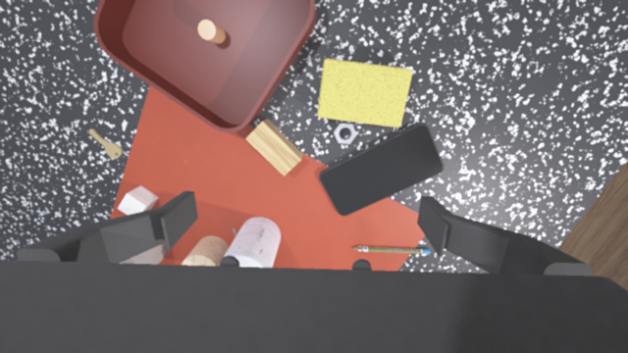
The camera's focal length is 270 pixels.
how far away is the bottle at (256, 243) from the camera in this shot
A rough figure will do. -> 34 cm.
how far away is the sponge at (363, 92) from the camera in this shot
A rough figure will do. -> 31 cm.
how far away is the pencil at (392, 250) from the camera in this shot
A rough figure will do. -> 41 cm.
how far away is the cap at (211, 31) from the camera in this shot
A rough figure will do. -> 30 cm.
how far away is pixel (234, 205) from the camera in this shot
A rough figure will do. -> 40 cm.
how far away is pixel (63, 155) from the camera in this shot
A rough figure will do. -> 39 cm.
